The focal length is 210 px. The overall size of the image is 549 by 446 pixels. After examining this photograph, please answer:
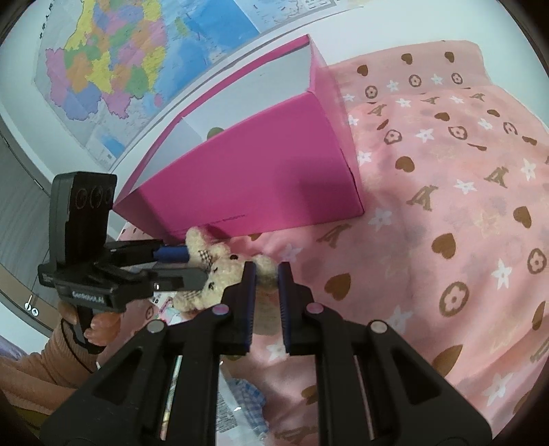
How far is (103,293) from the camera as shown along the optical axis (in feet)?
0.339

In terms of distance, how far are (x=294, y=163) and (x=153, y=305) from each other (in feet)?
0.809

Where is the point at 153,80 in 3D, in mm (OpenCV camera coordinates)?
(-245, -293, 341)

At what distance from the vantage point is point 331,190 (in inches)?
5.41

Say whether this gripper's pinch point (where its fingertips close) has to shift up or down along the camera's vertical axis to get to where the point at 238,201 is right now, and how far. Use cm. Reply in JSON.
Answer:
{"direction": "up", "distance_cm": 4.8}

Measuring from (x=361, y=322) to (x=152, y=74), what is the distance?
1.716ft

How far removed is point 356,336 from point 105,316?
21.8 cm

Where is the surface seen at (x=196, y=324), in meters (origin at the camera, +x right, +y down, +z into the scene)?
(-0.026, 0.041, 0.069)

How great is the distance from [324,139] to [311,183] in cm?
3.6

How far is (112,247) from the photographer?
0.591ft

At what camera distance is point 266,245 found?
19.1cm

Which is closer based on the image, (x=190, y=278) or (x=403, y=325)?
(x=403, y=325)

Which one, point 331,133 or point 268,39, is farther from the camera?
point 268,39

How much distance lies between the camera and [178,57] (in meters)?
0.295

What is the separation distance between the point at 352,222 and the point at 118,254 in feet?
0.729

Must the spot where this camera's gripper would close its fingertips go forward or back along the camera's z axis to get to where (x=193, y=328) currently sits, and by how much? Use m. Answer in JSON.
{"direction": "back", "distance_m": 0.062}

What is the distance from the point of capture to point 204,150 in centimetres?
12.6

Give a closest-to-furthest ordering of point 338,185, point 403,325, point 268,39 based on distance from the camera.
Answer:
point 403,325 < point 338,185 < point 268,39

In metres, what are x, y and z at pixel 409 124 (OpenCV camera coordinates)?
(0.150, -0.096, 0.169)

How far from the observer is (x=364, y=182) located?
171mm

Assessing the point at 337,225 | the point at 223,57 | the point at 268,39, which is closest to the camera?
the point at 337,225

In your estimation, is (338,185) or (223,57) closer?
(338,185)

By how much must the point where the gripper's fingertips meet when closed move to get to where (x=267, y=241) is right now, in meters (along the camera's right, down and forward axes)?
(0.000, -0.013, 0.065)

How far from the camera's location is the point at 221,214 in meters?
0.190

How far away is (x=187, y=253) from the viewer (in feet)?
0.671

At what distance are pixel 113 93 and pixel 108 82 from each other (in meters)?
0.038

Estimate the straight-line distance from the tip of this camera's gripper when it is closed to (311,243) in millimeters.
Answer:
52
